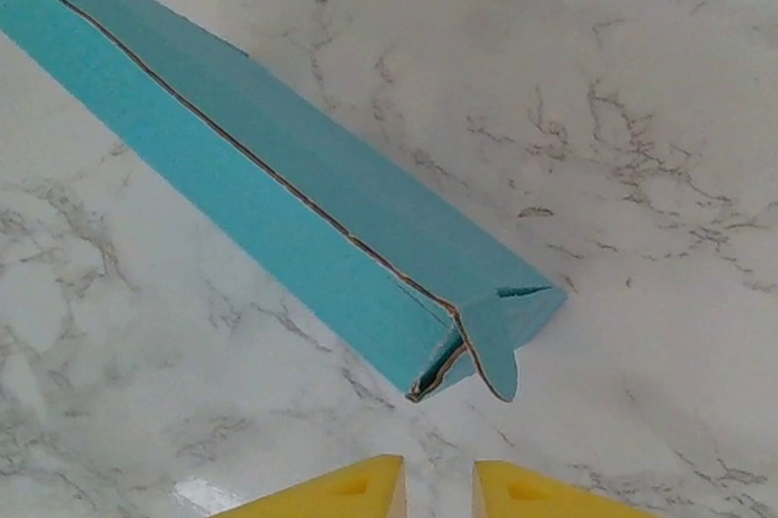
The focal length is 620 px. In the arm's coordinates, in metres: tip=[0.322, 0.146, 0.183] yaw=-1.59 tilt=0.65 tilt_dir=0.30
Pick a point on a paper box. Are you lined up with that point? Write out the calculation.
Paper box: pixel (250, 170)
Spot straight below the gripper: (537, 412)
Offset right in the image ≈ -0.054 m
Offset up in the image ≈ 0.064 m
Image right, in the arm's axes = (cos(yaw), sin(yaw)) = (cos(-1.59), sin(-1.59)) = (-0.019, -1.000)
Image up, in the arm's axes = (-sin(yaw), cos(yaw)) = (1.000, -0.019)
Move = offset right × image right + offset up × image up = -0.054 × (-0.019, -1.000) + 0.064 × (1.000, -0.019) = (0.065, 0.053) m
Target = tip + move = (0.322, 0.146) + (0.065, 0.053) = (0.387, 0.199) m
Length of the move = √(0.065² + 0.053²) = 0.084 m
Lined up (within 0.02 m)? 0.084 ≥ 0.02, so no
